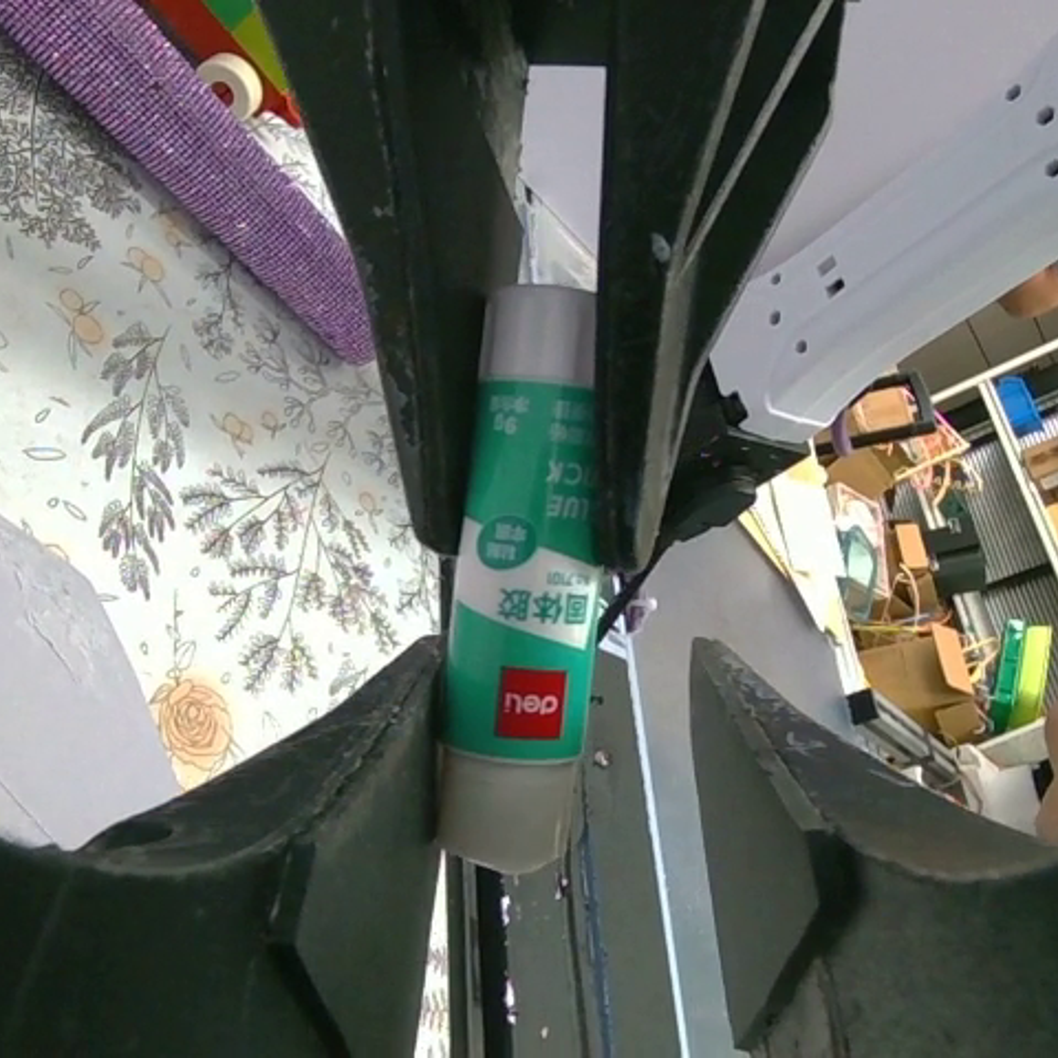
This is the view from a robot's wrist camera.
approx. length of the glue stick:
74 mm.
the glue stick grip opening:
18 mm.
